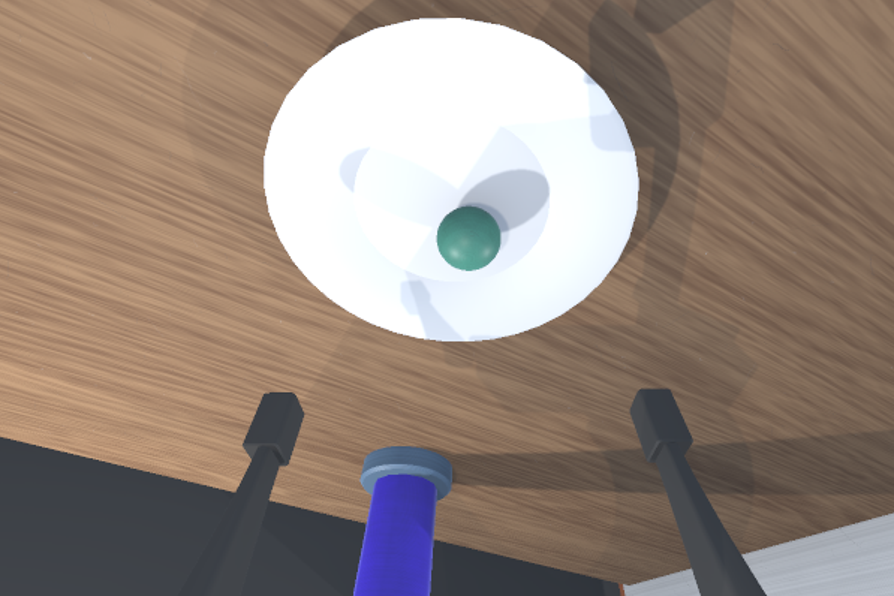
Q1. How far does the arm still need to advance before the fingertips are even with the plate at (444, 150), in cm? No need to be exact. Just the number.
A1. 11

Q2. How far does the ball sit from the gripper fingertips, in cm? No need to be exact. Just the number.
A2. 8

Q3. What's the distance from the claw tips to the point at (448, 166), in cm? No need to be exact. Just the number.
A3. 11

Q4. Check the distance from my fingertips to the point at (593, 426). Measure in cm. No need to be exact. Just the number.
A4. 27

